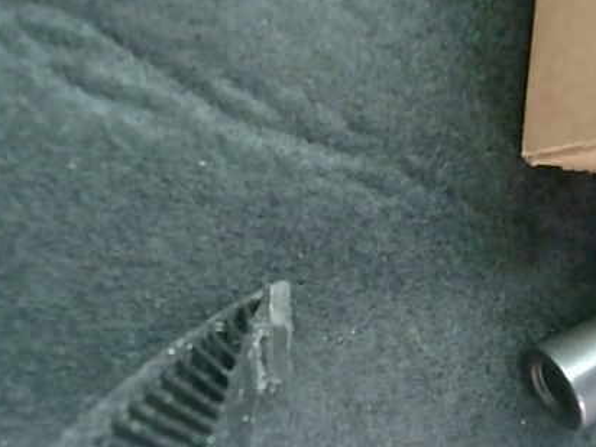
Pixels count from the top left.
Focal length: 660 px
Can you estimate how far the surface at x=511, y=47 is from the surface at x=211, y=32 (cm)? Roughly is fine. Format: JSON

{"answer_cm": 6}

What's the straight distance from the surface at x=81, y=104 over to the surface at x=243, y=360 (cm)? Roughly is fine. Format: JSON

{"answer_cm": 5}

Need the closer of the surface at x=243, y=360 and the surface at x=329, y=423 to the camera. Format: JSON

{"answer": "surface at x=243, y=360"}

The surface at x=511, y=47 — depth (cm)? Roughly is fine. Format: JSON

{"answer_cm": 13}

